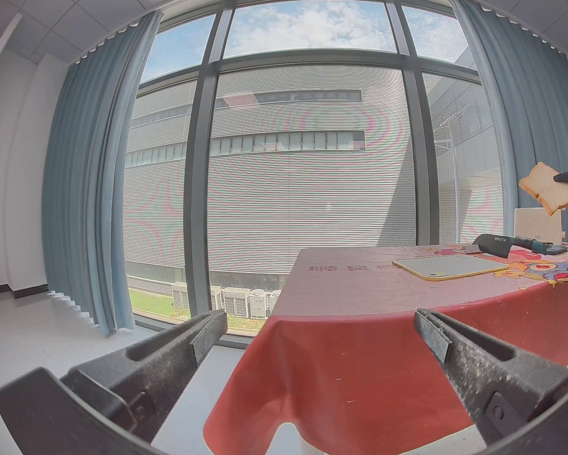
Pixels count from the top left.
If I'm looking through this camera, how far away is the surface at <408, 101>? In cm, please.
It's about 30.1 centimetres away.

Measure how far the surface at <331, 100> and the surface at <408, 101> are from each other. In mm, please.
Estimated: 152 millimetres.

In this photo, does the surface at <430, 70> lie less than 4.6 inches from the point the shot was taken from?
Nope

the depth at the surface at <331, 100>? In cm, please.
It's roughly 33.5 centimetres from the lens.

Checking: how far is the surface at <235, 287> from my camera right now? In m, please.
0.392 metres or so.

